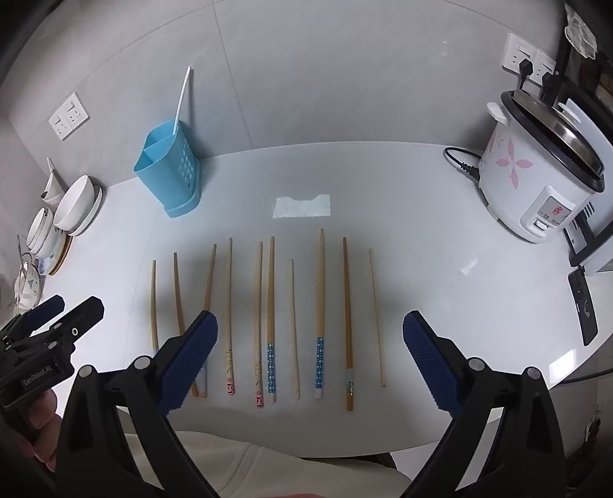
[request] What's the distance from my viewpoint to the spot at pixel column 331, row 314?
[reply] Somewhere near 294 millimetres.
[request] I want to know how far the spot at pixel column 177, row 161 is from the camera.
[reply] 339 millimetres from the camera.
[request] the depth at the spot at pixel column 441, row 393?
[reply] Approximately 64 millimetres.
